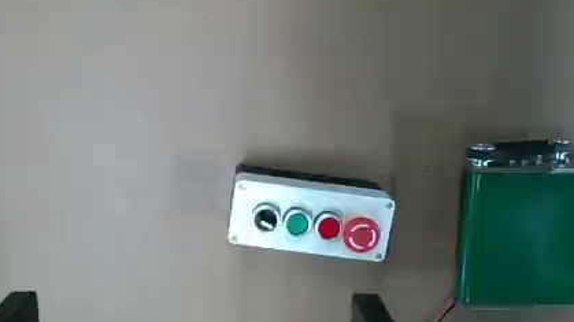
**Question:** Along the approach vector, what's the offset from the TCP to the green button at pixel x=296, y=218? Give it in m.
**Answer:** Approx. 0.39 m

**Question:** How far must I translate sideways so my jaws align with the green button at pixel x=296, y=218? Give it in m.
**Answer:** Right 0.07 m

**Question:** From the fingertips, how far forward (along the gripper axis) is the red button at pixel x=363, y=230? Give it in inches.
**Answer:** Approx. 15 in

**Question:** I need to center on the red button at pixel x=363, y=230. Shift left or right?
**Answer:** Right

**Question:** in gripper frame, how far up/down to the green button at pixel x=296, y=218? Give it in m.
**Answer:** Down 0.09 m

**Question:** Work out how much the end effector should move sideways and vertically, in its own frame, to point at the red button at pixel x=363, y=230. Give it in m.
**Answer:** Right 0.14 m; down 0.10 m

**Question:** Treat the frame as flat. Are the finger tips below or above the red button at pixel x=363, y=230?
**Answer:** Below

